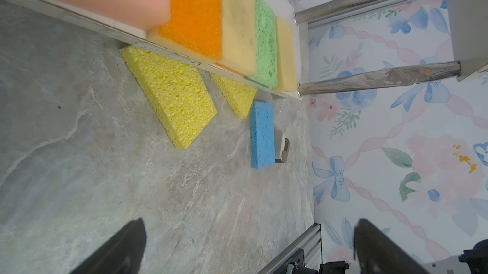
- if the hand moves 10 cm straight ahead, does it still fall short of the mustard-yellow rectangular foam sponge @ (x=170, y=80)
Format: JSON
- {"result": true}
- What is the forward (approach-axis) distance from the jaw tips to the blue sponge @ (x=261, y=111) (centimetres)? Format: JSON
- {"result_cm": 32.4}
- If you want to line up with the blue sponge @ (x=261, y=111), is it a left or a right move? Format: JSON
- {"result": "right"}
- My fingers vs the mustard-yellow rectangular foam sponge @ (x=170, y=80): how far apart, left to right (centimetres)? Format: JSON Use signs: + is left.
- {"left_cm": 9.0}
